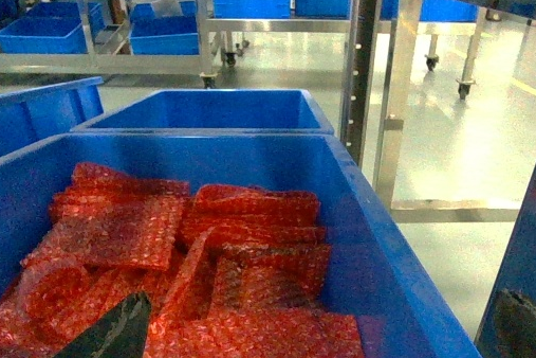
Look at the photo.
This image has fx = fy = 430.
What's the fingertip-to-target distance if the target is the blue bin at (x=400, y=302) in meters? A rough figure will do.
~0.12 m
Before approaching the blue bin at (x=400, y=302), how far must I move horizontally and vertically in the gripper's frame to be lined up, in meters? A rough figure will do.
0.05 m to the right and 0.07 m down
